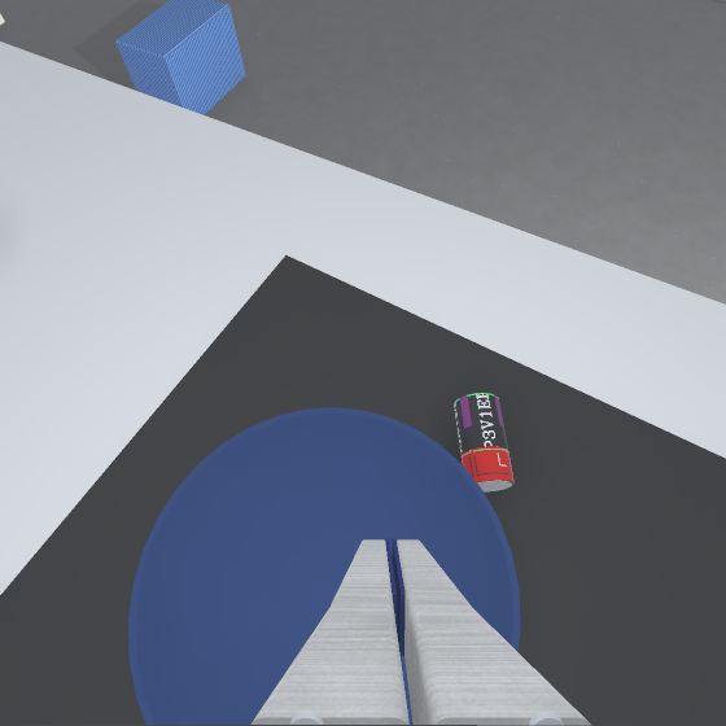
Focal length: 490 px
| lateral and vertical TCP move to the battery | 5.8cm to the right; 0.8cm up |
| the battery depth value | 26.4cm |
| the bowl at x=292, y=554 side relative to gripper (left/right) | Left |
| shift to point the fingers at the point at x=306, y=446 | 3.8cm to the left; 0.5cm up |
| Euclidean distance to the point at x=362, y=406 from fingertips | 15.9cm |
